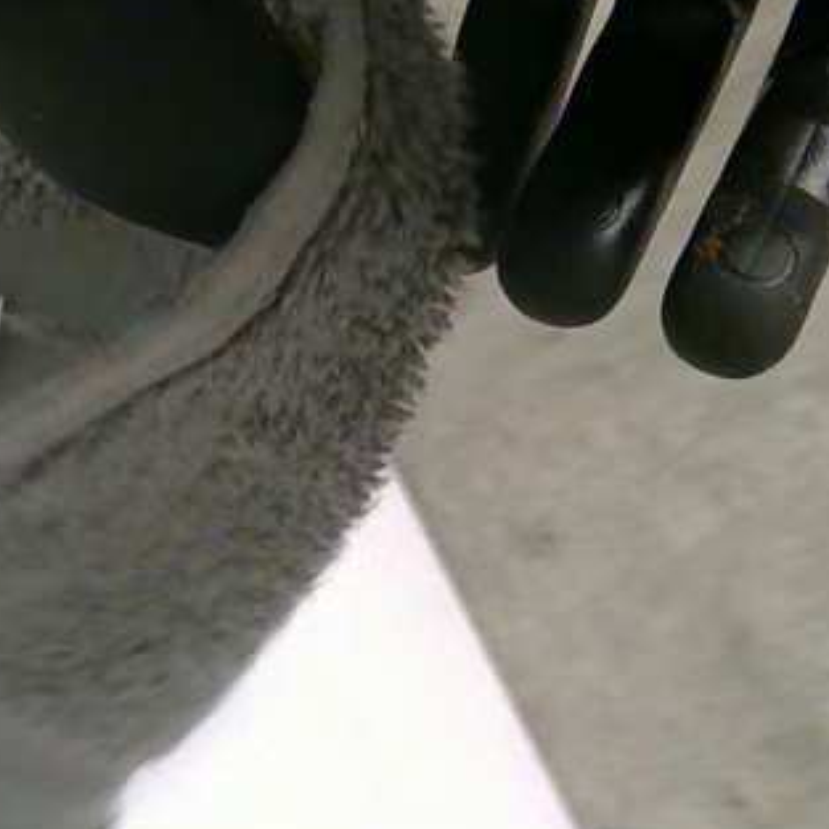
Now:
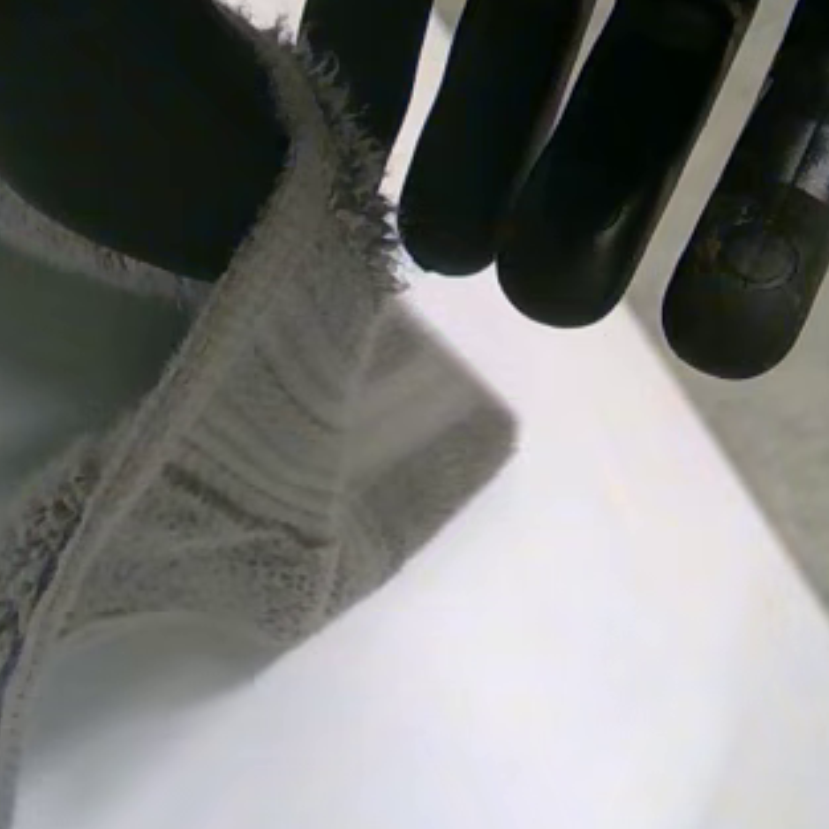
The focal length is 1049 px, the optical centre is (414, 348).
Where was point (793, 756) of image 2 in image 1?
out of view
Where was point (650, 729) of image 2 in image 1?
out of view
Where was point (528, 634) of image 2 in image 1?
out of view
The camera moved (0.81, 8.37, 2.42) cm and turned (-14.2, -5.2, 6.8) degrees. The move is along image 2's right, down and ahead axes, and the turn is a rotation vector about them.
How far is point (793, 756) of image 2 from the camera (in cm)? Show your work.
In image 1: out of view, so can't triangulate
Estimated depth ≈ 56.3 cm
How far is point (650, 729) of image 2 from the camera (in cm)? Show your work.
In image 1: out of view, so can't triangulate
Estimated depth ≈ 47.3 cm
